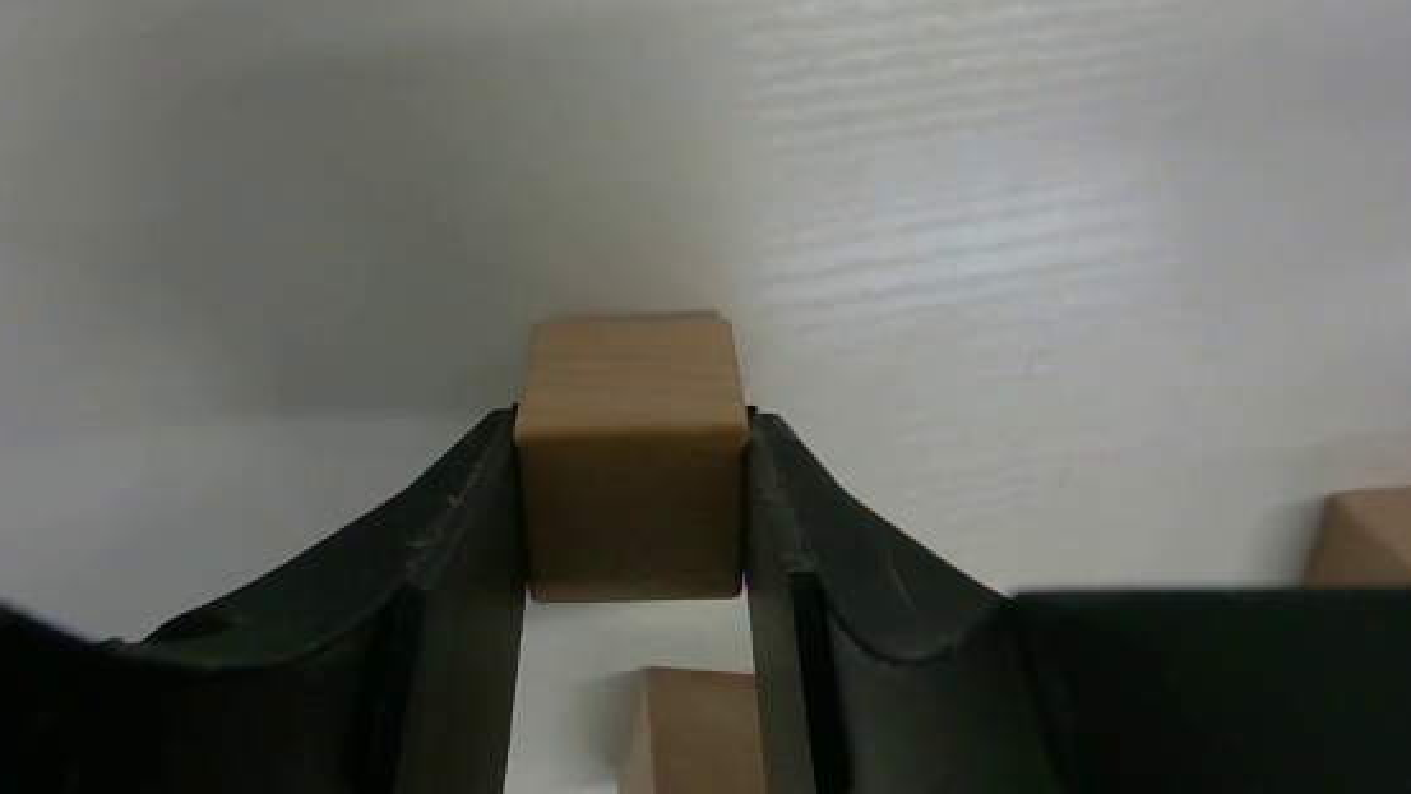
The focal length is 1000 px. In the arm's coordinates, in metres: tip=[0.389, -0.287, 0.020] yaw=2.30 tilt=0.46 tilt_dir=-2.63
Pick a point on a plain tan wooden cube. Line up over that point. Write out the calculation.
Plain tan wooden cube: at (634, 496)
Spot straight below the gripper: (635, 429)
Offset right in the picture ≈ -0.002 m
Offset up in the picture ≈ 0.003 m
Picture right, in the arm's axes = (cos(yaw), sin(yaw)) = (cos(2.30), sin(2.30)) = (-0.666, 0.746)
Picture up, in the arm's axes = (-sin(yaw), cos(yaw)) = (-0.746, -0.666)
Move = offset right · picture right + offset up · picture up = -0.002 · (-0.666, 0.746) + 0.003 · (-0.746, -0.666) = (-0.001, -0.003) m
New position = tip + move = (0.389, -0.287) + (-0.001, -0.003) = (0.388, -0.290) m
Length of the move = √((-0.001)² + (-0.003)²) = 0.003 m
Lined up already (within 0.02 m)? 0.003 < 0.02, so yes
